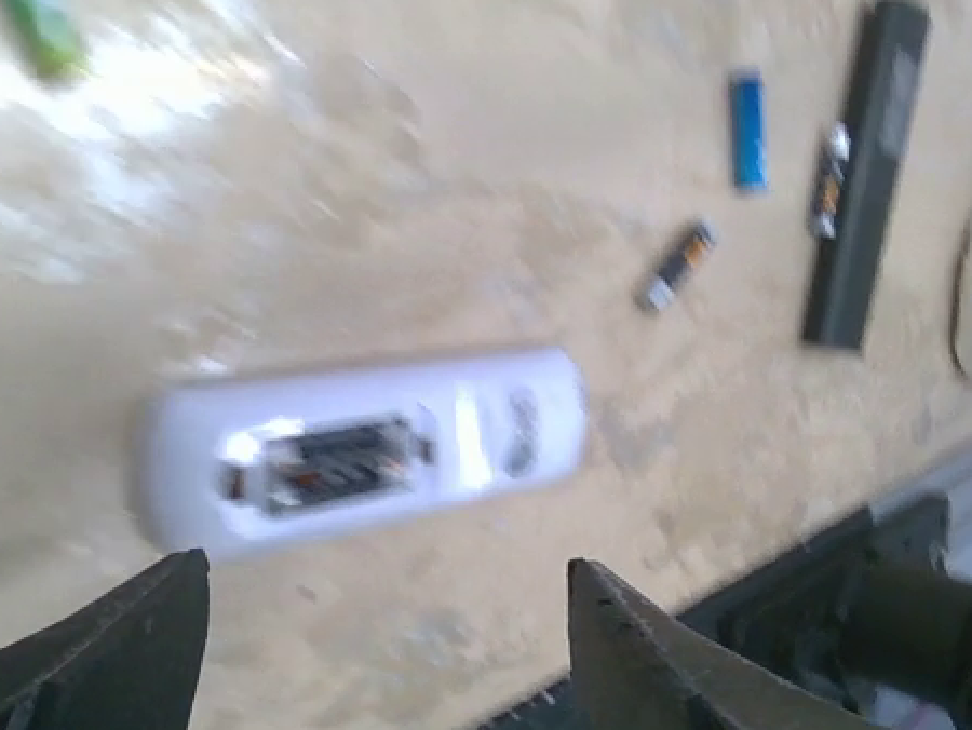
Prompt: To get my fingers lined up with the dark battery at x=698, y=242, which way and how far do I move sideways?
A. 10.8 cm left B. 10.8 cm right
Response: B

Prompt: From the tips of the fingers, how far forward along the approach axis is the blue battery at x=746, y=87?
A. 22.6 cm B. 64.1 cm C. 108.0 cm D. 38.0 cm
Response: A

Prompt: Work out how far the gripper fingertips are from the green battery at x=35, y=1.
A. 23.8 cm B. 13.7 cm
Response: B

Prompt: Determine the axial distance between the fingertips and the dark battery at x=698, y=242.
A. 17.9 cm B. 11.7 cm C. 27.5 cm
Response: A

